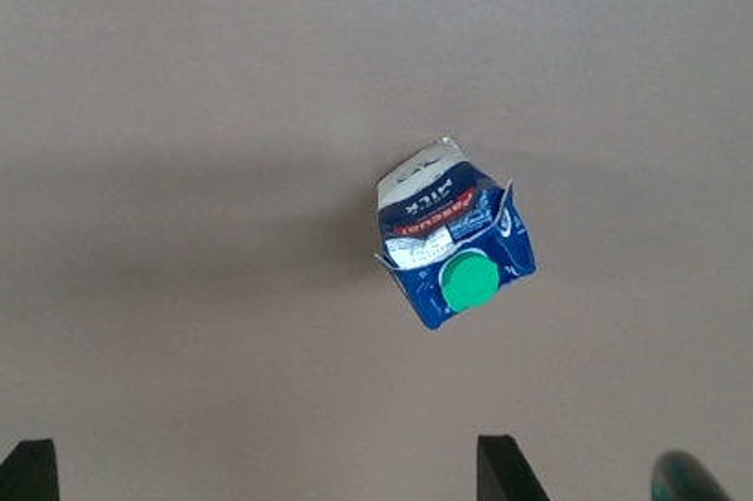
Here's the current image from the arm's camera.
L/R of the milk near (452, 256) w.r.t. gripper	Right.
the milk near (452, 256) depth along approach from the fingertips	24 cm.
